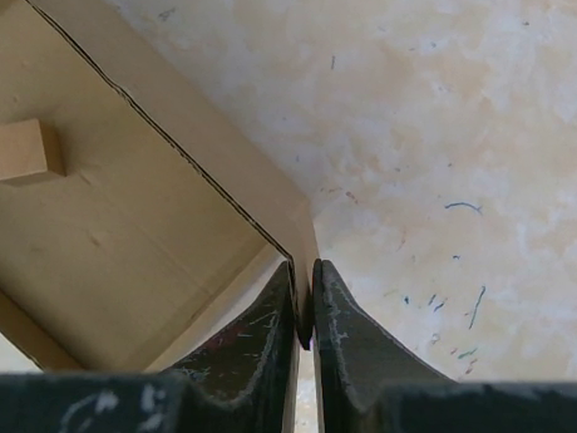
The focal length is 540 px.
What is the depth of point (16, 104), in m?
0.28
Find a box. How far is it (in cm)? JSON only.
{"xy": [93, 257], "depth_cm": 27.5}
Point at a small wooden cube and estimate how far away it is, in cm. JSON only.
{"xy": [23, 143], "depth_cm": 25.0}
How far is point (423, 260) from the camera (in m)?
0.29
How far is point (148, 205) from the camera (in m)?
0.28
